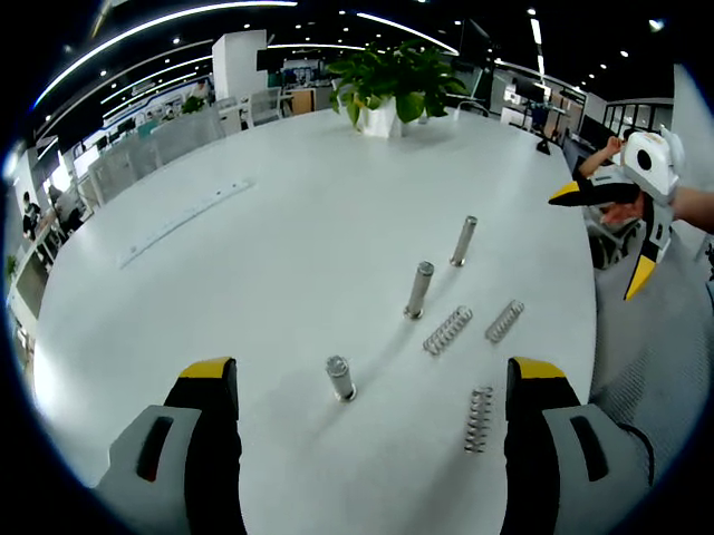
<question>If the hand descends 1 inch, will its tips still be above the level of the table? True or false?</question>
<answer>True</answer>
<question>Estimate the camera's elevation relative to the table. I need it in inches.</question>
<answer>Roughly 6.8 inches</answer>
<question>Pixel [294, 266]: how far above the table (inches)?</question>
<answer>Roughly 0.0 inches</answer>
